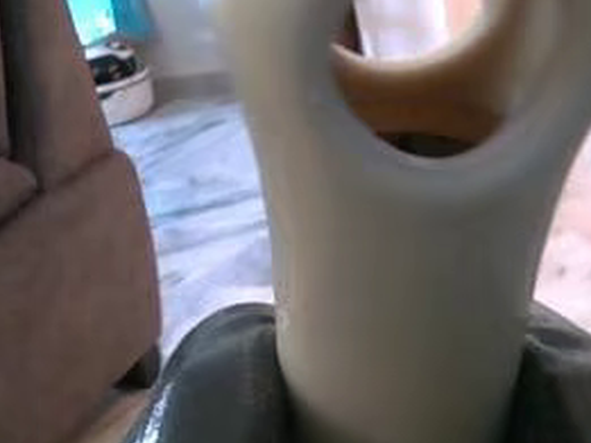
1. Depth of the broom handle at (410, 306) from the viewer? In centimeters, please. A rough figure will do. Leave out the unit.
7
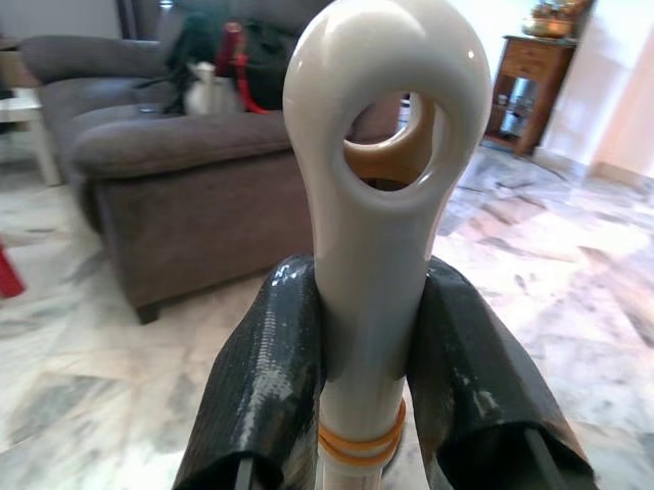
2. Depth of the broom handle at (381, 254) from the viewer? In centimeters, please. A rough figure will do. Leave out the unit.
7
